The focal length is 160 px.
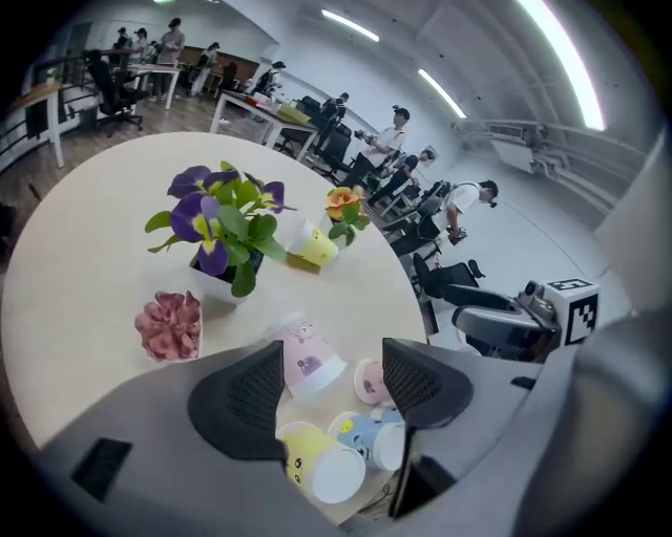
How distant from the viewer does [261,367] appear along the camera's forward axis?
0.204 feet

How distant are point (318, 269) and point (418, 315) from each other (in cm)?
36.6

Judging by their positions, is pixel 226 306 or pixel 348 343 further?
pixel 348 343

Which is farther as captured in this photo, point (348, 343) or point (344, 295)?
point (344, 295)

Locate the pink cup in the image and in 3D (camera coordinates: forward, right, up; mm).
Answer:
(307, 357), at (144, -27, -91)

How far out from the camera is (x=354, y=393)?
8.06 inches

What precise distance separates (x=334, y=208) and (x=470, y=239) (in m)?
3.12

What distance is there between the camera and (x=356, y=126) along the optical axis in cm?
340.8

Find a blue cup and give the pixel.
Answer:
(368, 435)

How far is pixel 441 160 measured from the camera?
3568 mm

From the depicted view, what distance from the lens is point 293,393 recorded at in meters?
0.14

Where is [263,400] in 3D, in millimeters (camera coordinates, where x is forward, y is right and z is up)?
(60, -35, -66)

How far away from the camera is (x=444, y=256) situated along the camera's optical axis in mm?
2599

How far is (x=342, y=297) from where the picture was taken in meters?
0.32

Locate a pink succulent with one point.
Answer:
(170, 325)

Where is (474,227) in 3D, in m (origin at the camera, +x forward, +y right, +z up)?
(2.311, 2.556, 0.708)

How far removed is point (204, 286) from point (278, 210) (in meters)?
0.12

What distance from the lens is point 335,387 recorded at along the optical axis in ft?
0.65

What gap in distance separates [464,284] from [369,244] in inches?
80.59

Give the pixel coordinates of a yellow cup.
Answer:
[315,462]
